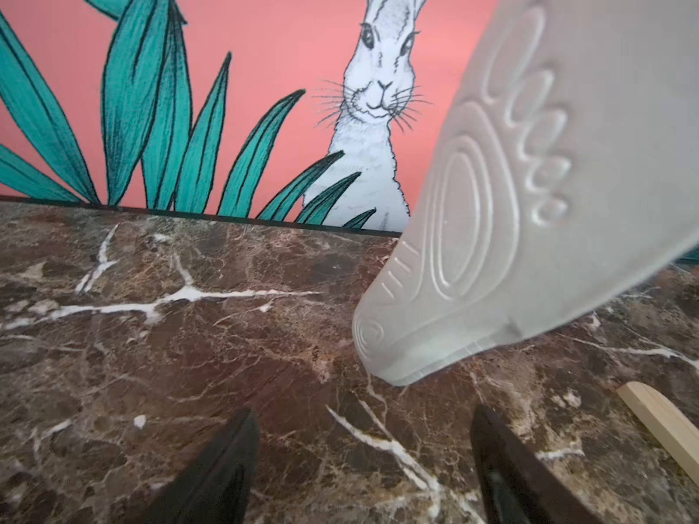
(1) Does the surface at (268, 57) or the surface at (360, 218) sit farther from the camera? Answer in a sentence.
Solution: The surface at (360, 218) is deeper.
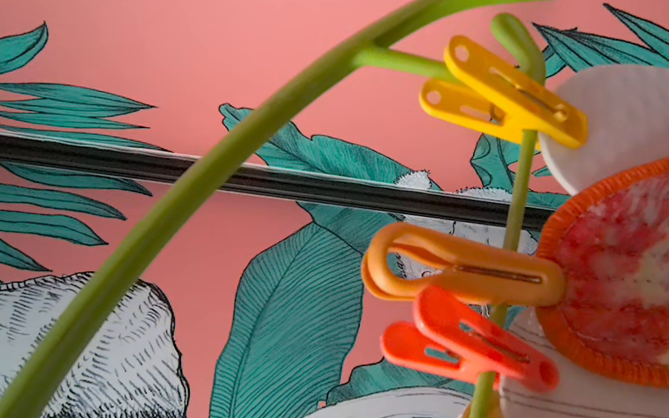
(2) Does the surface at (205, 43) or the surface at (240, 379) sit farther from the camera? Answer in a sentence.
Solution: The surface at (240, 379) is deeper.
